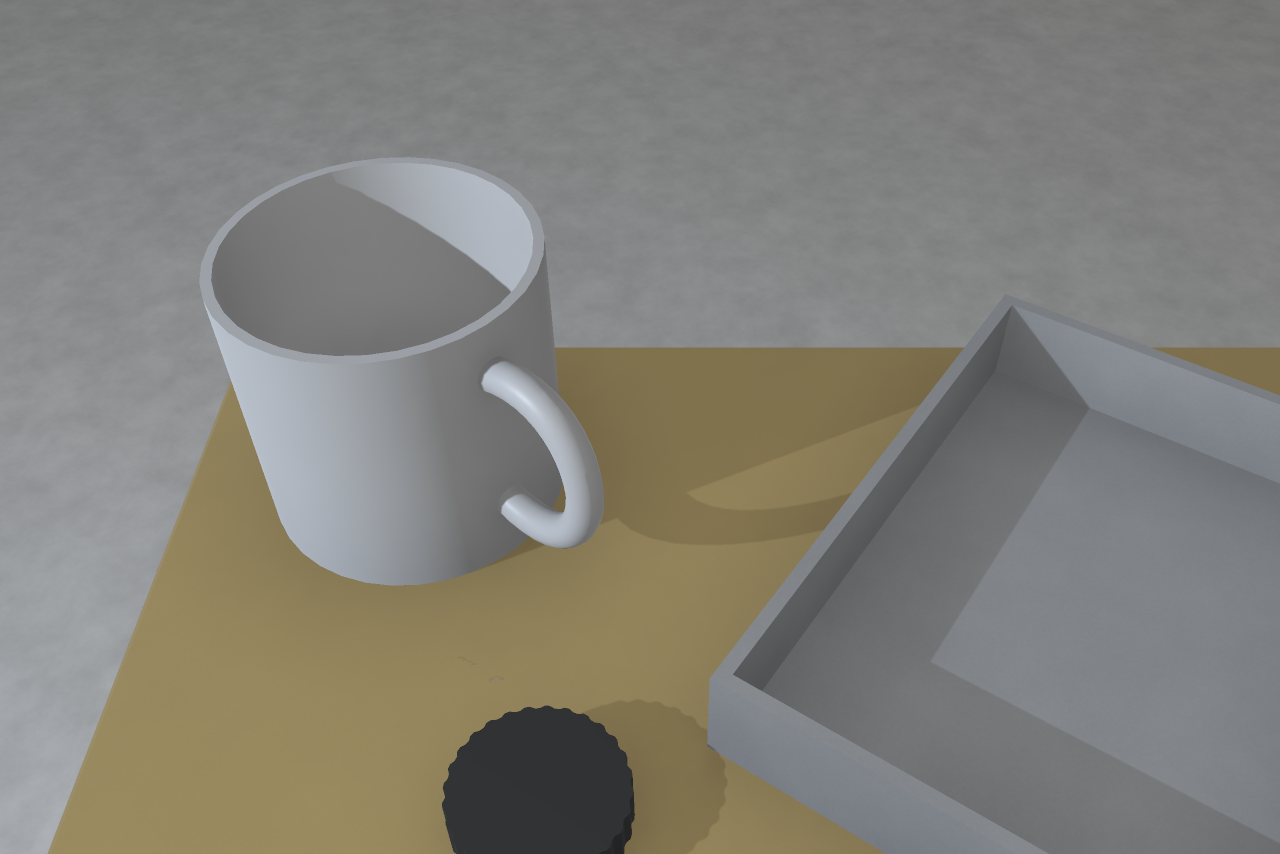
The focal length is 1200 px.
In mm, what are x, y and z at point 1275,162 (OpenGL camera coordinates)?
(1087, 452, -2057)

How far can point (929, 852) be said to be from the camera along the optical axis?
0.28 m

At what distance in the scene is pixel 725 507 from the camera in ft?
1.20

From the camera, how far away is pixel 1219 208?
1.97 meters

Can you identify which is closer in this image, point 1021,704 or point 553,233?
point 1021,704

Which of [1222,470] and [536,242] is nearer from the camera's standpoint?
[536,242]

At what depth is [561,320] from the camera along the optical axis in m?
1.79

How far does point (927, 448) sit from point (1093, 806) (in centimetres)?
11.5

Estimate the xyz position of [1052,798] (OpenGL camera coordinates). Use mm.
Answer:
(101, -91, -294)

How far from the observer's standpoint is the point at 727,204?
6.560 feet

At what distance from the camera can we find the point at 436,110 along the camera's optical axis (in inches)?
87.85

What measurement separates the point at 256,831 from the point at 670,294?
157.5 cm

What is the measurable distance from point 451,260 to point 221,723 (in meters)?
0.15

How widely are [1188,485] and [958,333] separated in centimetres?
143.2

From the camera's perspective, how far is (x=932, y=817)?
266 mm

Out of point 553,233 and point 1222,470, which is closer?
point 1222,470

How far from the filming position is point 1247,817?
28.9 centimetres
